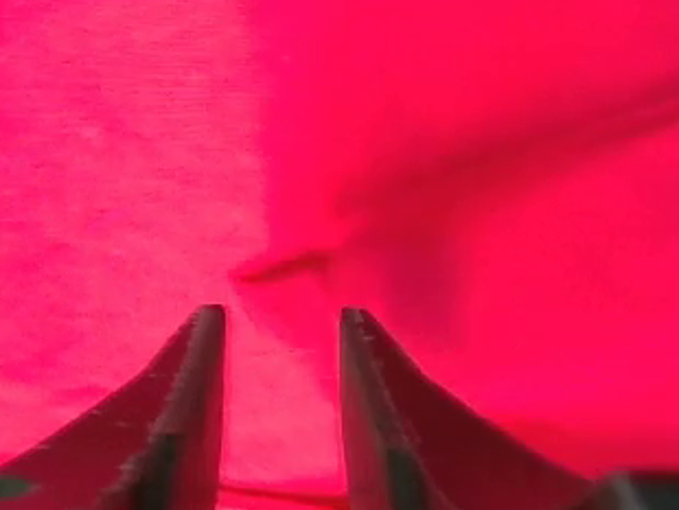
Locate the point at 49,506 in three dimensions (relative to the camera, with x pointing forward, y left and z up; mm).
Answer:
(69, 24, -20)

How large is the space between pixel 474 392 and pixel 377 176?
51 mm

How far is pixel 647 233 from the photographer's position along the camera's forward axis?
0.524ft

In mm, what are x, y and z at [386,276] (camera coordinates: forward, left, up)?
(183, -10, -5)

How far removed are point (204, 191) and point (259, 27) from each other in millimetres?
40

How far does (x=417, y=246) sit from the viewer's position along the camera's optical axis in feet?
0.582

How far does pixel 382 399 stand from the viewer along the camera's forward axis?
0.335 ft

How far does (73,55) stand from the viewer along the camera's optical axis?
0.620 feet

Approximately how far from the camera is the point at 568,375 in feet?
0.578

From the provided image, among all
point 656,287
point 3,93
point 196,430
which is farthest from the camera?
point 3,93

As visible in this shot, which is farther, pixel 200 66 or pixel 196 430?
pixel 200 66

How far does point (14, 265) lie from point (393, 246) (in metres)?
0.104

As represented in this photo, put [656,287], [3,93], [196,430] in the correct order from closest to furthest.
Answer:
[196,430], [656,287], [3,93]

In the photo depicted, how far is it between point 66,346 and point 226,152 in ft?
0.253

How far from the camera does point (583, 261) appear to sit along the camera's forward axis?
16.6cm

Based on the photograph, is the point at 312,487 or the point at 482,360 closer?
the point at 482,360

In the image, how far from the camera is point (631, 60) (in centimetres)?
14.9

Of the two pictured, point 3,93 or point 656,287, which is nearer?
point 656,287

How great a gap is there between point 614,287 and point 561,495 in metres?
0.099

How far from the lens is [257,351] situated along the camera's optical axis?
20.2cm

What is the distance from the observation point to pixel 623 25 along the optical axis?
14.7cm

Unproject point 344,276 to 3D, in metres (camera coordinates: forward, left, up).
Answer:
(0.186, -0.001, -0.005)
